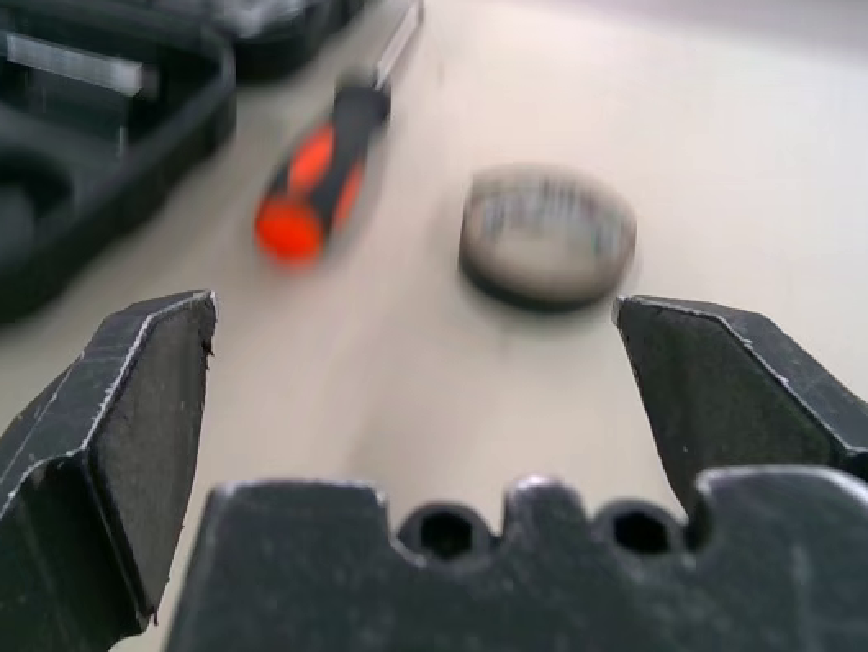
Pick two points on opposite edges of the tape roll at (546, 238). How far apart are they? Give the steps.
Physical span ≈ 4.9 cm
Opposite edges: (462, 228), (635, 250)
Span in pixels = √((635 − 462)² + (250 − 228)²) = 174 px
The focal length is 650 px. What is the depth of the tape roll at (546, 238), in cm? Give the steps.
Distance = focal length × physical span / span in pixels = 650 × 4.9 / 174 = 18.3 cm
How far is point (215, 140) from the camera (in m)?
0.219
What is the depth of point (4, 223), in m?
0.179
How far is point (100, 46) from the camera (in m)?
0.244
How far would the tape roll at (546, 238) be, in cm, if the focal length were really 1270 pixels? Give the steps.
Distance = focal length × physical span / span in pixels = 1270 × 4.9 / 174 = 35.8 cm
